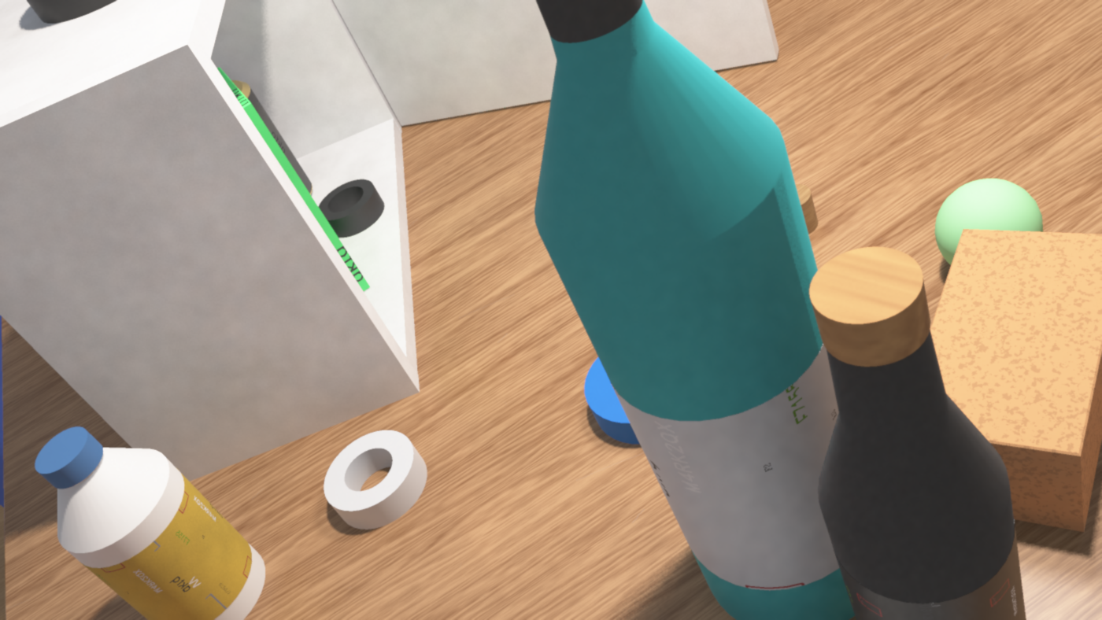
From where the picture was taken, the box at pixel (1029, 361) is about 18 in away.
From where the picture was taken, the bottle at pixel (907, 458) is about 12 in away.
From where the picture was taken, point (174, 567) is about 22 in away.
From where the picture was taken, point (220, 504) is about 26 in away.
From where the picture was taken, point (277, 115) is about 36 in away.
